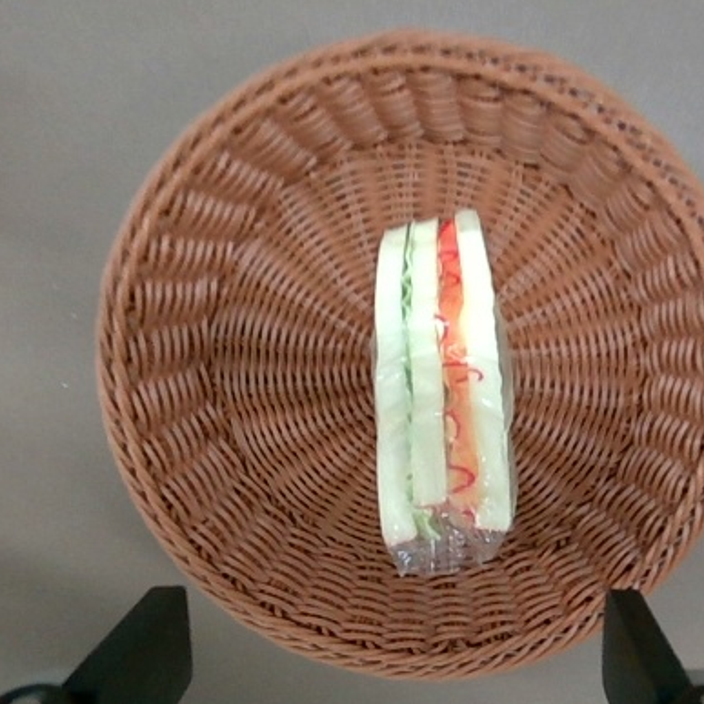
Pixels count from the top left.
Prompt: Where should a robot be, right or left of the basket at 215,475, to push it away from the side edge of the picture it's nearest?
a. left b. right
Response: a.

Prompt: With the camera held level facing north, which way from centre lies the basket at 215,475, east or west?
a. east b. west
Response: b.

